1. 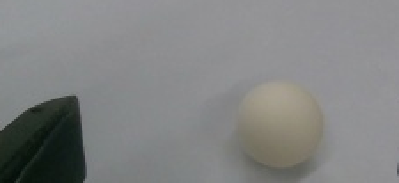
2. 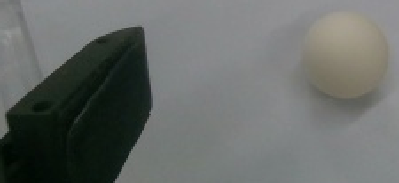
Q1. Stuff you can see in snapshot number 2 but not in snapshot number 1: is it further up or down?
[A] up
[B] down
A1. B

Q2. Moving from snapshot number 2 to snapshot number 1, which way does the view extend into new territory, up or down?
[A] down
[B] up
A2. B

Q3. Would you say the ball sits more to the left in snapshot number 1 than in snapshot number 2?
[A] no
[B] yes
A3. B

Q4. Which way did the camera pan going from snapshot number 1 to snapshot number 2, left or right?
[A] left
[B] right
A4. A

